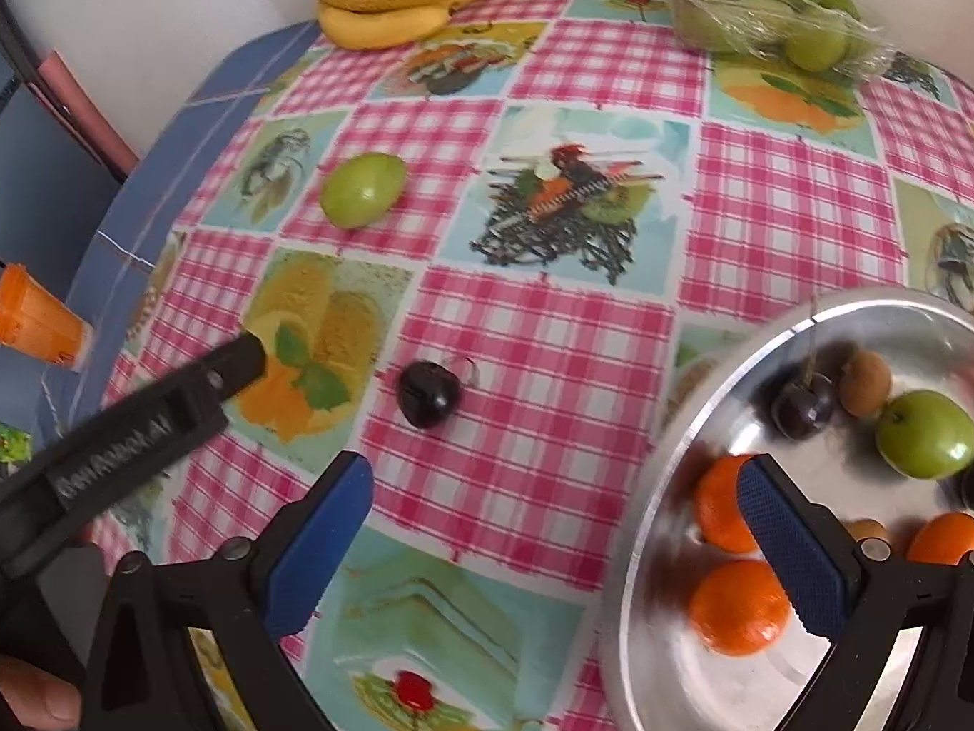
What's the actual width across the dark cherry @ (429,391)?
1in
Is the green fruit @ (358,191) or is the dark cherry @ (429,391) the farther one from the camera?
the green fruit
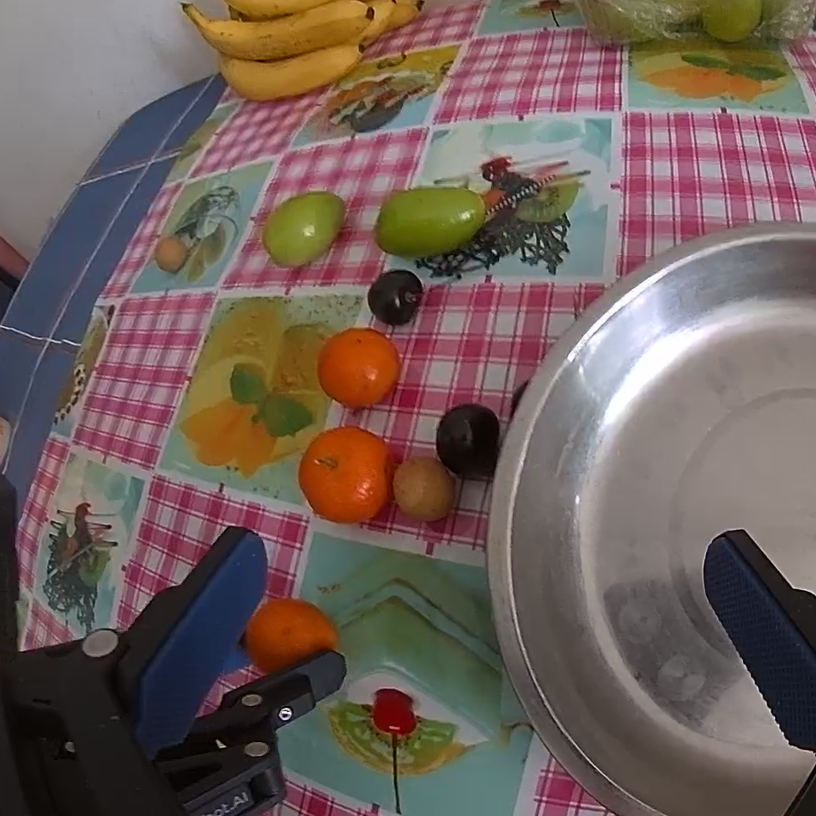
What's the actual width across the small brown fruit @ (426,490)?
1in
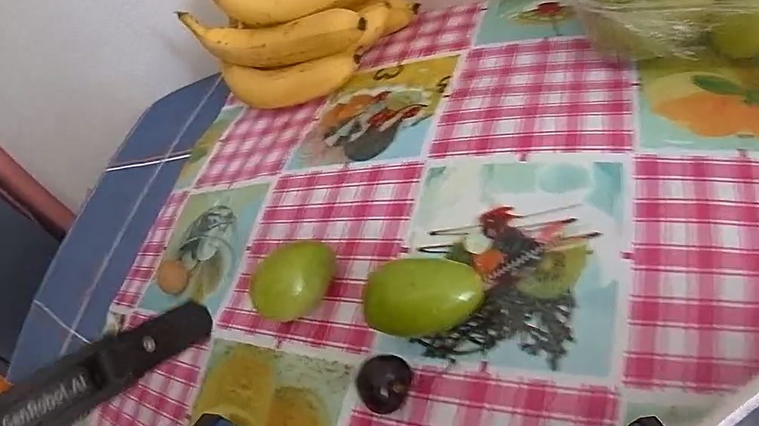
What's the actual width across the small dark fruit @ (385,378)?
1in
